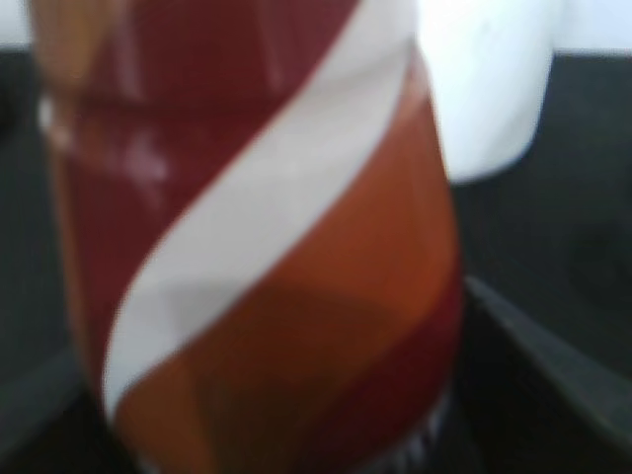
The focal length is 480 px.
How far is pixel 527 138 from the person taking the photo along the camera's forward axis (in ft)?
0.555

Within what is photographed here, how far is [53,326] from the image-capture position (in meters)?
0.124

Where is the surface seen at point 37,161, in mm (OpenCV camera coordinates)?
(-106, -22, 184)

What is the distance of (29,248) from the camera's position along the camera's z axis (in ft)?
0.482

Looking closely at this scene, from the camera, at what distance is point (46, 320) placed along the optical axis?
4.95 inches

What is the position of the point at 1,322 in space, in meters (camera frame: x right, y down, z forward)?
(-0.081, 0.027, 0.125)

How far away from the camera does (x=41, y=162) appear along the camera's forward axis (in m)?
0.184

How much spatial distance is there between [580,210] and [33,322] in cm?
15.1

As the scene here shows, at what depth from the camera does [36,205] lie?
6.41 inches

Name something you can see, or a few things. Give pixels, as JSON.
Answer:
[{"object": "label", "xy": [267, 237]}]

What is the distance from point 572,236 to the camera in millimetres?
133

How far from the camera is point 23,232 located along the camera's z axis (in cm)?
15.2
